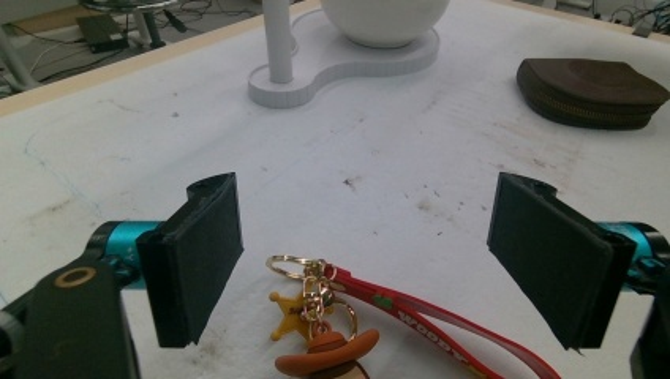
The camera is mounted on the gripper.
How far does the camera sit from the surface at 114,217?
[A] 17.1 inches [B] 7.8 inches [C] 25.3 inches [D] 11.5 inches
[B]

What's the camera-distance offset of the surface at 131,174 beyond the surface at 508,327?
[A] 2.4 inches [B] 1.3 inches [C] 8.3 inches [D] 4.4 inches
[A]

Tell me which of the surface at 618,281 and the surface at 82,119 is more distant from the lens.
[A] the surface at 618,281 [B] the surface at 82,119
[B]

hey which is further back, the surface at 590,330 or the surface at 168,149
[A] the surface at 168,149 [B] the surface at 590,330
[A]

